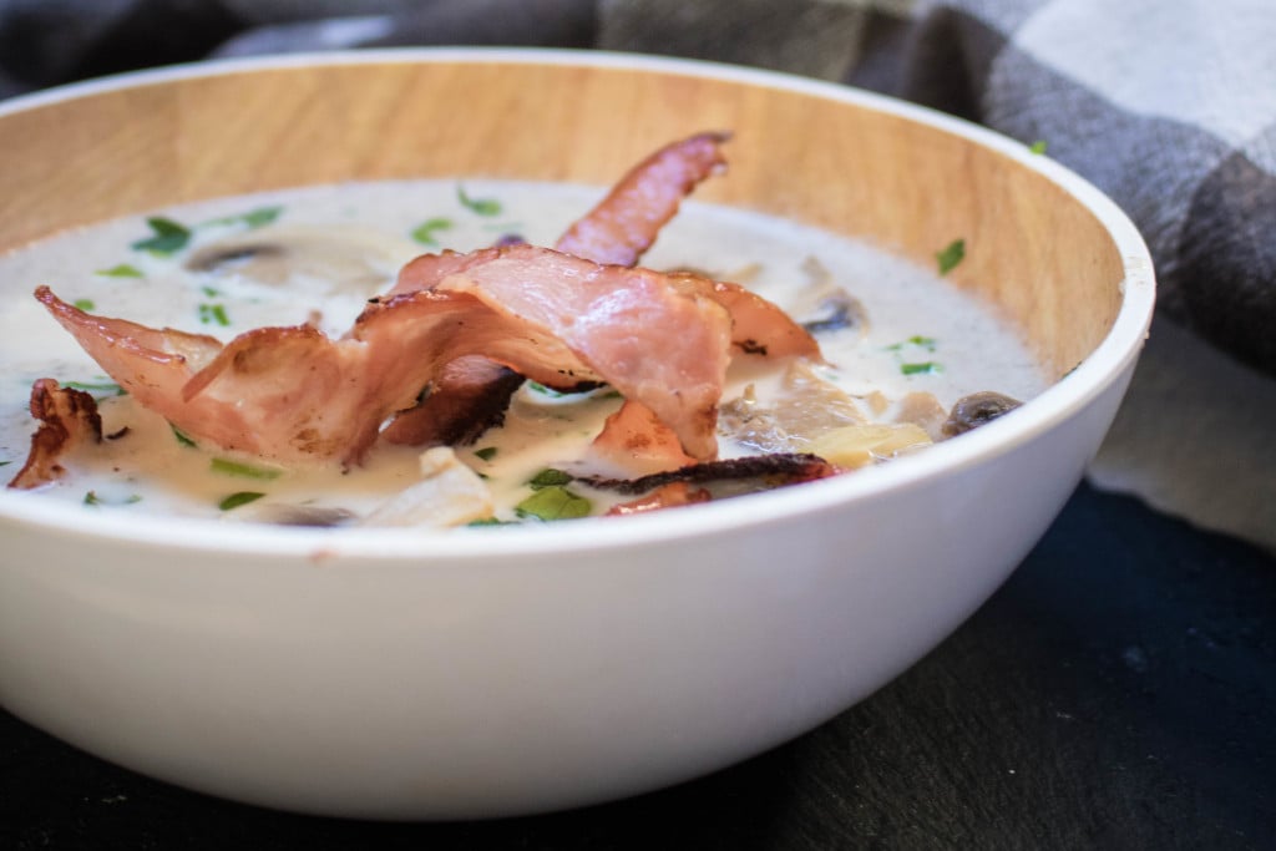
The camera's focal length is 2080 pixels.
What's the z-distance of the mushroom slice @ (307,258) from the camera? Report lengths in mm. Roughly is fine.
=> 312 mm
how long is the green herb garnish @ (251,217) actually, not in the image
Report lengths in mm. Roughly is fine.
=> 13 mm
